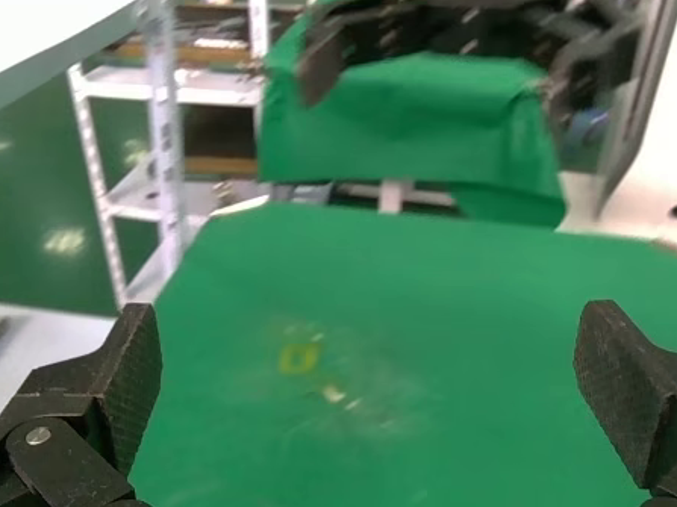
what is distance of the point at column 461, row 501 to the camera
[a] 30 cm [b] 45 cm
b
i need the depth for the point at column 184, row 479
[a] 98 cm [b] 45 cm
b
closer one? the point at column 394, row 179 / the point at column 265, row 242
[a] the point at column 265, row 242 [b] the point at column 394, row 179
a
